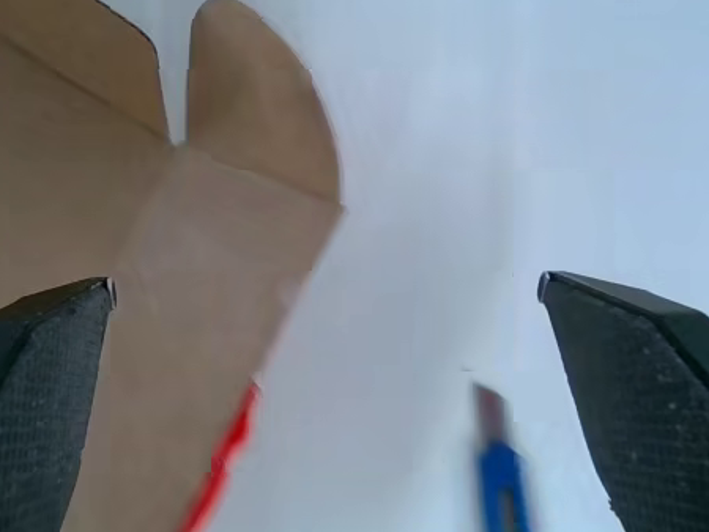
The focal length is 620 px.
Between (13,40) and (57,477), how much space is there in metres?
0.157

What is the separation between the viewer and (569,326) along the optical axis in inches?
3.88

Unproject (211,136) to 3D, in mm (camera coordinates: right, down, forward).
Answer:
(-47, -43, 200)

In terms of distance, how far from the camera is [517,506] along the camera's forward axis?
0.181 meters

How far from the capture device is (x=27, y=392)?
6.8 centimetres

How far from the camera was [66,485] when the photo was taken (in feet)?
0.264

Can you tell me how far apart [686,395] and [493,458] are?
0.393ft

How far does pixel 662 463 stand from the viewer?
0.075 m

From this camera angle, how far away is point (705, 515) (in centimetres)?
6.9

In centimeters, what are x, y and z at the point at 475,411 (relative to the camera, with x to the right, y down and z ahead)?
(3.4, 4.2, 18.5)

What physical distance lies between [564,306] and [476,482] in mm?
98

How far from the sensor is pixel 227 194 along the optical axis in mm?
194

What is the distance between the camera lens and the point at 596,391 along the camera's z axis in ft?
0.296

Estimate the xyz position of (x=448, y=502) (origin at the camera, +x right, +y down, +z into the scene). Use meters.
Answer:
(0.026, 0.067, 0.180)

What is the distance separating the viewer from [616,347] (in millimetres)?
84
